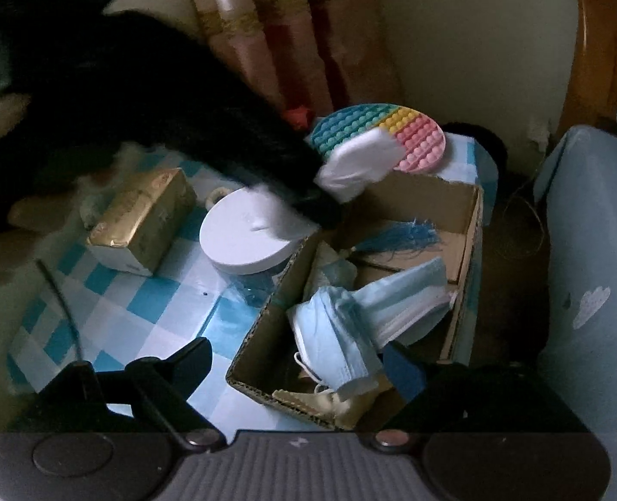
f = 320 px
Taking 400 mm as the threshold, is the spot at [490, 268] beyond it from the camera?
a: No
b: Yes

b

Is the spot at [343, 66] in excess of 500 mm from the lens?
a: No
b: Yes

b

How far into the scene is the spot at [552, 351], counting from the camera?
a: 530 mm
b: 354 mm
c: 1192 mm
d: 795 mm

a

